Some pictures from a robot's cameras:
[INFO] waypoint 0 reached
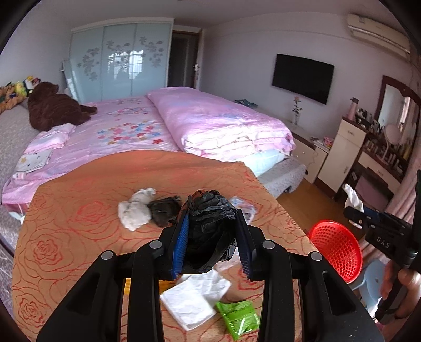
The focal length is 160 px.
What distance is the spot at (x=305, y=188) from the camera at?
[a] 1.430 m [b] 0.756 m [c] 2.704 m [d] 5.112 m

a

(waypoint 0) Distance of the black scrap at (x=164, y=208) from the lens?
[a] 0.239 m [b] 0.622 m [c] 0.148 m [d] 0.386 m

a

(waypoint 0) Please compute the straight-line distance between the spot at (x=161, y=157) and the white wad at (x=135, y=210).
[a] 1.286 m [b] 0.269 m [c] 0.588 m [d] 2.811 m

b

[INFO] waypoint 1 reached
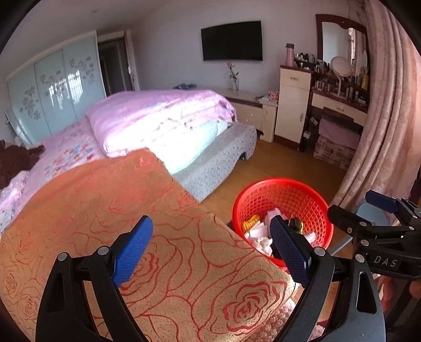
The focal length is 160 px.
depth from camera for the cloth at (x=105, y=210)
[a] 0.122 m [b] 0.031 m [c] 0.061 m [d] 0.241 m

d

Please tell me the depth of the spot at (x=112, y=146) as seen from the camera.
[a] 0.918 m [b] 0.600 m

b

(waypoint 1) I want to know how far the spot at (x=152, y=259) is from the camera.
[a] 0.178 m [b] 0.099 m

a

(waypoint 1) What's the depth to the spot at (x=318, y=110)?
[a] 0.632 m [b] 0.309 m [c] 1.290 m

c

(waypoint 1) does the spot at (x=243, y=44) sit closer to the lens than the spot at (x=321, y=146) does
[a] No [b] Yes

a

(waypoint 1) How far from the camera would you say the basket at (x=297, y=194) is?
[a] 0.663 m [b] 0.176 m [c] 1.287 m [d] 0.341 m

d

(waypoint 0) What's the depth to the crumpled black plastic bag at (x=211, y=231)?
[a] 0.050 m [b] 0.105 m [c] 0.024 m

b

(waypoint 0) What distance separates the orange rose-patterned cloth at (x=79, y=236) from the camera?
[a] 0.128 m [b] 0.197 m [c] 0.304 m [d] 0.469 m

b

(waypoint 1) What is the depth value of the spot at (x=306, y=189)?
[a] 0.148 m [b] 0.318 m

b

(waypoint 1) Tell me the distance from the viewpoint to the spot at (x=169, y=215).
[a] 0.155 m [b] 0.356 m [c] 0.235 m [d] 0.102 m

c

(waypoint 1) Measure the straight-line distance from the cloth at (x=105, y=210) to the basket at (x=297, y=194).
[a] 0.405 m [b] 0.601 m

a

